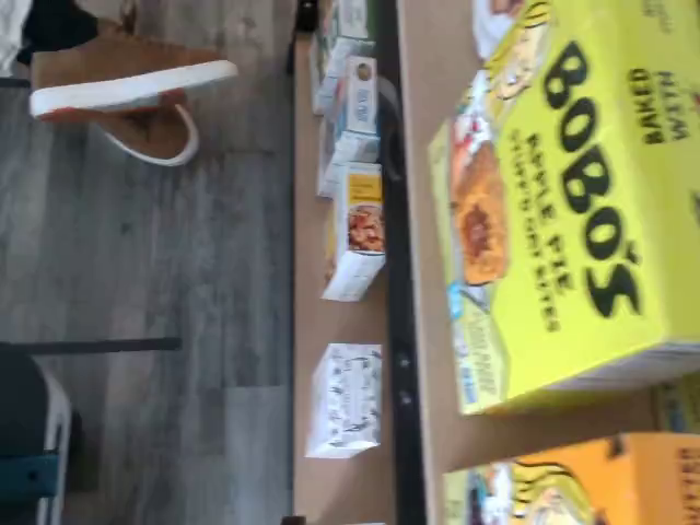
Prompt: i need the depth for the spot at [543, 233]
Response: It's 25.1cm away.

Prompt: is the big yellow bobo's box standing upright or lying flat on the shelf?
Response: it's standing upright on the shelf.

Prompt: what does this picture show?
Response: it shows boxed products on brown shelves next to a grey floor, with a person's brown shoes in the top left.

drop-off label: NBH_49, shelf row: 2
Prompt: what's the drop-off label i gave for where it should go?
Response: the drop-off label is NBH_49.

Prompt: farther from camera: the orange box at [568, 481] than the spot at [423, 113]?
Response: No.

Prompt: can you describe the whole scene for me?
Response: the camera looks down past shelves holding small boxes, with a big yellow bobo's box close up on the right. to the left there's a grey wood-look floor, and someone's brown shoes with white soles show at the top.

